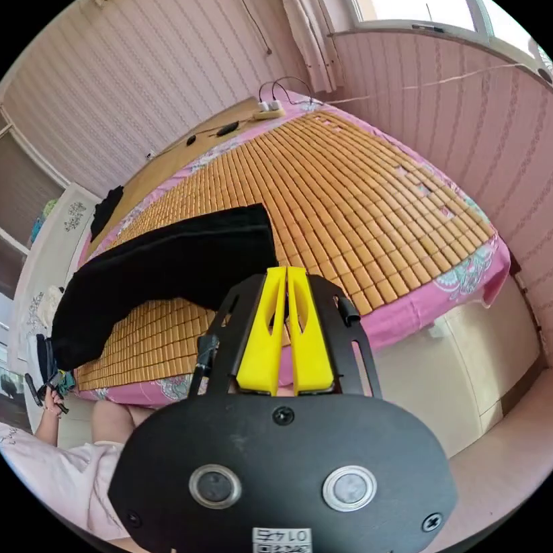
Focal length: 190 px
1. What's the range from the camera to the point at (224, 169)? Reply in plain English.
Estimated at 72.8 centimetres.
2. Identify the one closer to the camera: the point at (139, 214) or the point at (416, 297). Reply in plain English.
The point at (416, 297) sits closer.
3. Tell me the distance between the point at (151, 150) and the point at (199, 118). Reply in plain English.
About 60.6 centimetres.
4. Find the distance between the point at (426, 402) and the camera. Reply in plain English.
It's roughly 58.7 centimetres from the lens.
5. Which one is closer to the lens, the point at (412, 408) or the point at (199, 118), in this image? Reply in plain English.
The point at (412, 408), I think.
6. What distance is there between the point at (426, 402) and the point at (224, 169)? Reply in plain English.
About 139.4 centimetres apart.
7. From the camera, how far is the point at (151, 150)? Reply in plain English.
I'd say 146.5 centimetres.
